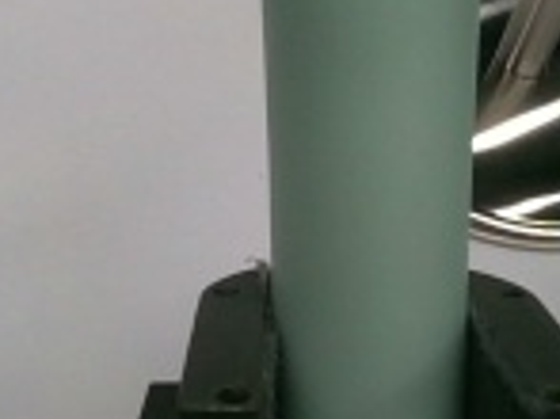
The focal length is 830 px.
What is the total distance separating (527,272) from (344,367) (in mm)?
202

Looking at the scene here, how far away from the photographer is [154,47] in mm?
326

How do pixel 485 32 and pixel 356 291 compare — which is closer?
pixel 356 291

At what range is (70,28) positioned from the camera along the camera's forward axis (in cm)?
32.7

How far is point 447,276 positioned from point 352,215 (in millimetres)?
13

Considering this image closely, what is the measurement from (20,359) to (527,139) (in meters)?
0.19

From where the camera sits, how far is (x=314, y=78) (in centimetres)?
8.4

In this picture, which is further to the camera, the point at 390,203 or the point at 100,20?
the point at 100,20

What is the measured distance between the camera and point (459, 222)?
0.293ft

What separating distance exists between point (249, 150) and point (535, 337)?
21.4cm

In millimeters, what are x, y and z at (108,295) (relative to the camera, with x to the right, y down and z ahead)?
(-52, 26, 250)

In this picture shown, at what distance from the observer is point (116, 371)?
0.765 ft

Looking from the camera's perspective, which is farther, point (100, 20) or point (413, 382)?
point (100, 20)

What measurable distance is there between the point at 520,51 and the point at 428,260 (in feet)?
0.77

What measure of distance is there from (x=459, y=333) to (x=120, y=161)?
0.21 m

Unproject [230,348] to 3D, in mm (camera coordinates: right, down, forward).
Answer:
(-5, 15, 87)

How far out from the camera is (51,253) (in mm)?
258

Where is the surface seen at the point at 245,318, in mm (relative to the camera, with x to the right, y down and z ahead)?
(-4, 13, 94)

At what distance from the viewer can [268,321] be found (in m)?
0.10

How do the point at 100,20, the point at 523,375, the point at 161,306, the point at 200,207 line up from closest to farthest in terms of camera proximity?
the point at 523,375
the point at 161,306
the point at 200,207
the point at 100,20

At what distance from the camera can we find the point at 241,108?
30.9 cm

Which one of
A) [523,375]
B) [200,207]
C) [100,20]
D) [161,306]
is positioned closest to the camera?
[523,375]

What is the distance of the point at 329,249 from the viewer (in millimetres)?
87
